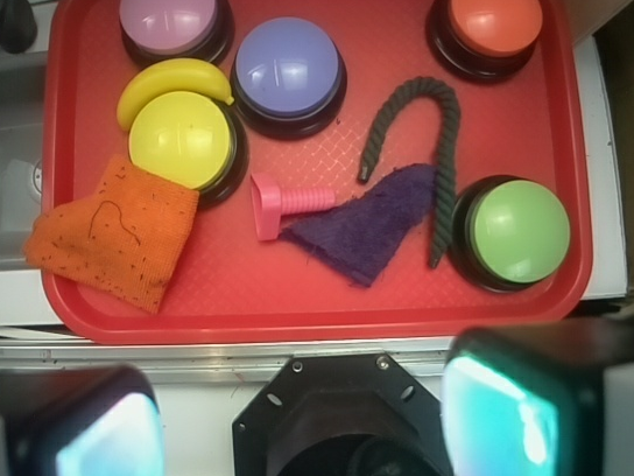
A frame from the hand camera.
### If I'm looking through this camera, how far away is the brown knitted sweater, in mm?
I don't see the brown knitted sweater anywhere in the frame.

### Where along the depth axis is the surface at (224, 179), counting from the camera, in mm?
273 mm

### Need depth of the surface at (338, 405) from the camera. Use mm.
237 mm

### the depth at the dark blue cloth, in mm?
278 mm

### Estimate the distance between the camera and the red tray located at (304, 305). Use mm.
285 mm

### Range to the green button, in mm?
260 mm

